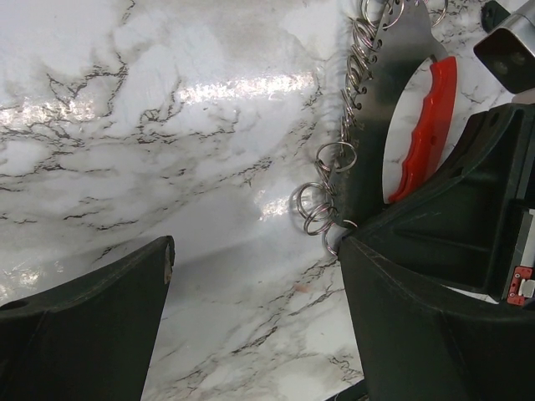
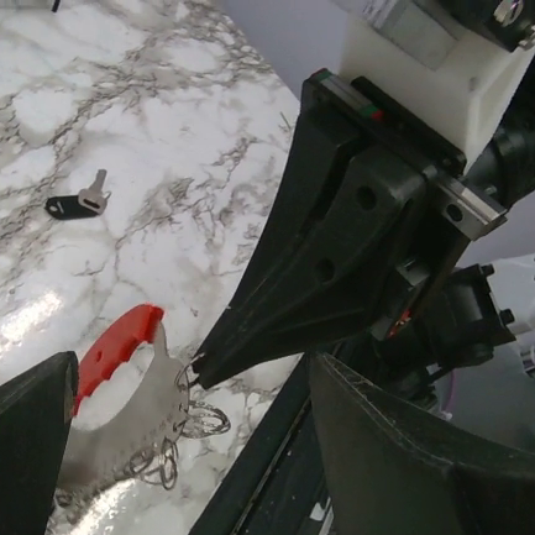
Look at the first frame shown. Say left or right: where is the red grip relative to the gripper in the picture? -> right
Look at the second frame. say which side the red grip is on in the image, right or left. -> left
